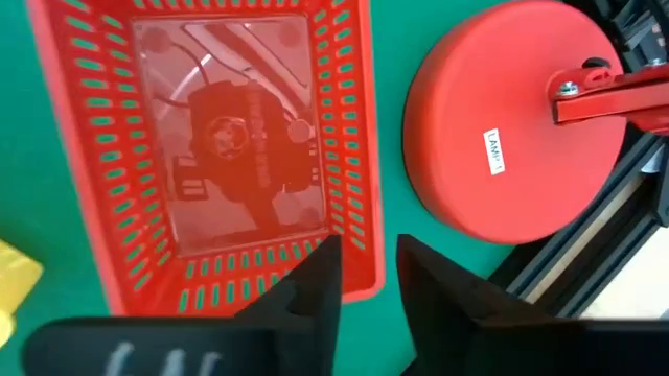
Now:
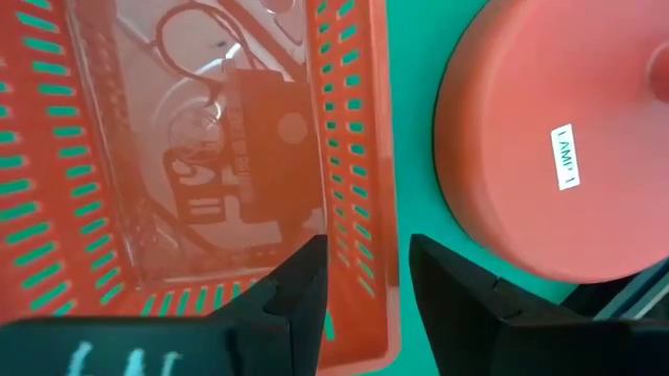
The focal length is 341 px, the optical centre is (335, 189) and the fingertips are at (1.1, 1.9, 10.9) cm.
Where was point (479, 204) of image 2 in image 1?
[435, 185]
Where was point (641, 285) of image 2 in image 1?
[554, 246]
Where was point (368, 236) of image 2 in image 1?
[360, 206]
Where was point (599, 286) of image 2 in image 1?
[527, 249]
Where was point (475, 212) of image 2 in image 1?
[432, 193]
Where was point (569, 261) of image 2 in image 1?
[501, 228]
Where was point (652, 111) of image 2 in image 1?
[551, 119]
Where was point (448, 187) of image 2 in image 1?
[413, 173]
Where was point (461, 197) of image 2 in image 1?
[422, 181]
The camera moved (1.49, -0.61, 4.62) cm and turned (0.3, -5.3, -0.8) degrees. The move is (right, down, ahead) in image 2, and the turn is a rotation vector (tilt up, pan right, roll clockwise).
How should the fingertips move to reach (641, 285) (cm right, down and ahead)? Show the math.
Same point in image 1: (554, 246)
Lens distortion: small
With the camera's turn undone = (554, 246) rotated by (-0.3, 5.3, 0.8) degrees = (601, 255)
Parallax in x = 601 - 641 = -40 px
Pixels from centre = 601 - 335 = 266 px
Depth = (focal length × move right - pixels from centre × move ahead) / parallax = (341 × 1.49 - 266 × 4.62) / (-40) = (508.09 - 1228.92) / (-40) = -720.83 / (-40) = 18.0 cm
Right of the camera ≈ 16.4 cm
Down from the camera ≈ 5.2 cm
Offset = (right, down, depth) - fingertips = (16.4, 5.2, 18.0) - (1.1, 1.9, 10.9) = (15.3, 3.3, 7.1) cm
If I closed now, would that point be between the fingertips? no
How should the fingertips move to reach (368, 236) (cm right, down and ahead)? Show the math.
Same point in image 1: (360, 206)
Lens distortion: small
With the camera's turn undone = (360, 206) rotated by (-0.3, 5.3, 0.8) degrees = (392, 209)
Parallax in y = 209 - 236 = -27 px
Pixels from centre = 209 - 189 = 20 px
Depth = (focal length × move down - pixels from centre × move ahead) / parallax = (341 × (-0.61) - 20 × 4.62) / (-27) = (-208.01 - 92.4) / (-27) = -300.41 / (-27) = 11.1 cm
Right of the camera = (x - centre x) × depth / focal length = (368 - 335) × 11.1 / 341 = 1.1 cm
Down from the camera = (y - centre y) × depth / focal length = (236 - 189) × 11.1 / 341 = 1.5 cm
Offset = (right, down, depth) - fingertips = (1.1, 1.5, 11.1) - (1.1, 1.9, 10.9) = (0.0, -0.4, 0.2) cm
If I closed now, would that point be between the fingertips? yes
